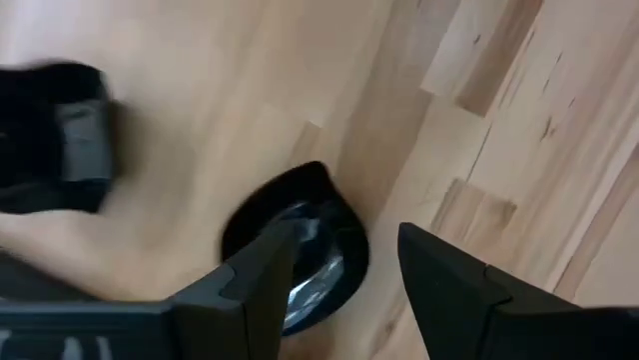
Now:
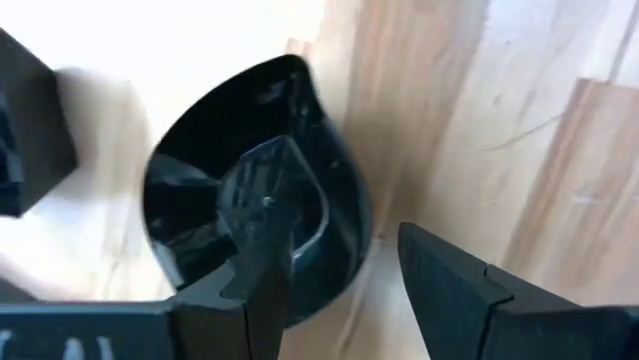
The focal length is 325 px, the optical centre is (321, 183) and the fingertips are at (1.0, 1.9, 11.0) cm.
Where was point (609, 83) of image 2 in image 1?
[466, 182]
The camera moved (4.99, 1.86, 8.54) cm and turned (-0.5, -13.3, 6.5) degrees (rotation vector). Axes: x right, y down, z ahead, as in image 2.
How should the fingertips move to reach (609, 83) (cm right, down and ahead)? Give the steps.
Match in image 1: (466, 182)
Lens distortion: small
Without the rotation = (466, 182) rotated by (0.5, 13.3, -6.5) degrees = (567, 155)
Disparity in y = 155 - 83 = 72 px
Pixels from centre = 155 - 183 = -28 px
Depth = (focal length × move down - pixels from centre × move ahead) / disparity = (325 × 1.86 - (-28) × 8.54) / 72 = (604.5 - (-239.12)) / 72 = 843.62 / 72 = 11.7 cm
Right of the camera = (x - centre x) × depth / focal length = (609 - 321) × 11.7 / 325 = 10.4 cm
Down from the camera = (y - centre y) × depth / focal length = (83 - 183) × 11.7 / 325 = -3.6 cm
From the fingertips = (right, down, depth) - fingertips = (10.4, -3.6, 11.7) - (1.0, 1.9, 11.0) = (9.4, -5.5, 0.7) cm
Between the fingers? no
